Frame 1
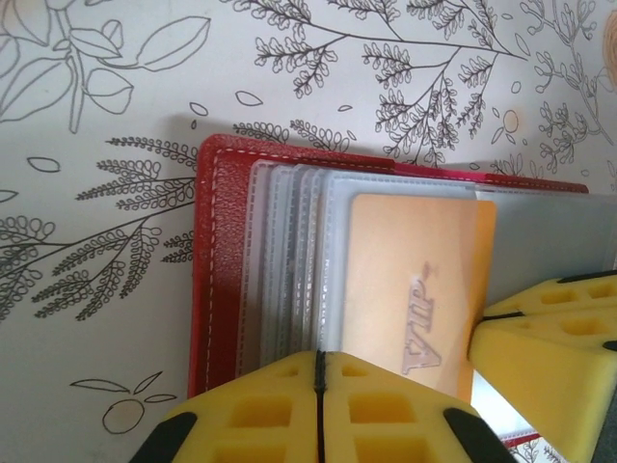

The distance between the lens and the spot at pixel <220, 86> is 9.2 cm.
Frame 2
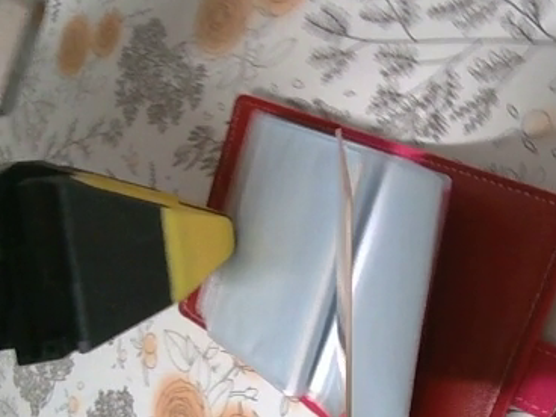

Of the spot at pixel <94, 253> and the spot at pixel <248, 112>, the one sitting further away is the spot at pixel <248, 112>.
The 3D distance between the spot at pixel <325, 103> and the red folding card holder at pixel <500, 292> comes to 10.9 cm.
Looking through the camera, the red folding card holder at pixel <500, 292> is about 16.7 cm away.
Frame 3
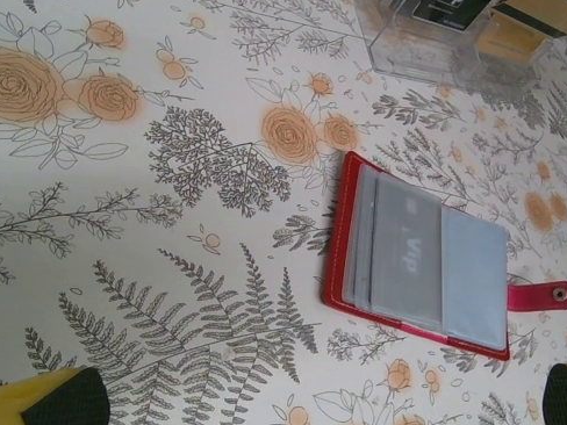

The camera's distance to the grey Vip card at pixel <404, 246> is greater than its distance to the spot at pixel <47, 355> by 10.0 cm.
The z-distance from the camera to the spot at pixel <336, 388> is 24.2 cm.
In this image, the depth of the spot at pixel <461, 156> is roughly 37.3 cm.
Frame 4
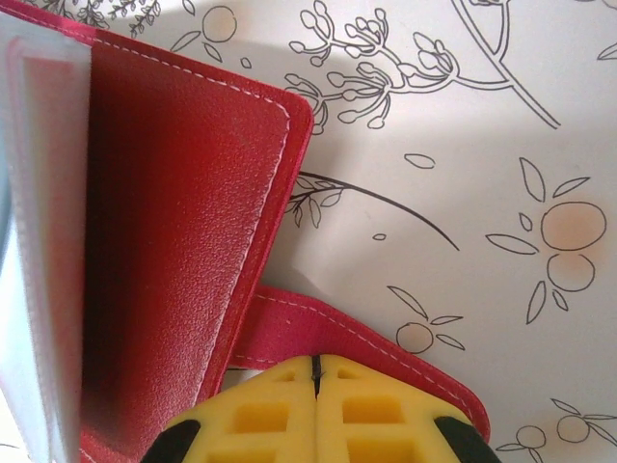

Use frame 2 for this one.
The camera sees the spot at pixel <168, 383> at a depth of 28.5 cm.
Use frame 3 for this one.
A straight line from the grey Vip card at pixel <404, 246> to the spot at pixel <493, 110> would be 21.9 cm long.
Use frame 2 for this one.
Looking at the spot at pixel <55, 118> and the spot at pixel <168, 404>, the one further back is the spot at pixel <55, 118>.
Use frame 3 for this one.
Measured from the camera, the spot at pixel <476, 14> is 37.7 cm away.
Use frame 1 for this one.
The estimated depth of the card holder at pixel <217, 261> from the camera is 8.6 cm.
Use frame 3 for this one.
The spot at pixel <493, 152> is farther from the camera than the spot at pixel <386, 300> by 13.2 cm.
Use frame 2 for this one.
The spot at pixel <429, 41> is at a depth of 21.0 cm.
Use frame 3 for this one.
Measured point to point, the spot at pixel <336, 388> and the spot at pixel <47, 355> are 14.1 cm apart.
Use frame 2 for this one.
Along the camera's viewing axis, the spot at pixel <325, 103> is 24.1 cm out.
